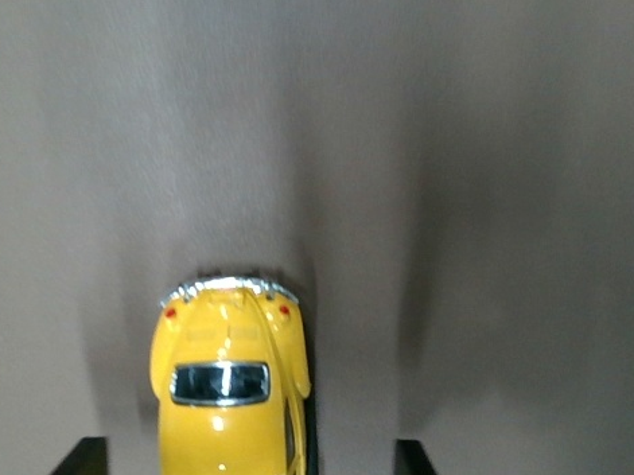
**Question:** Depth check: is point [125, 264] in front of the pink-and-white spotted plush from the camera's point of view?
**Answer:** I'd need a view that shows the pink-and-white spotted plush, and this one doesn't.

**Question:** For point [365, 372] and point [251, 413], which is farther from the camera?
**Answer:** Point [365, 372]

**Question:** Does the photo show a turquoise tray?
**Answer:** Nope

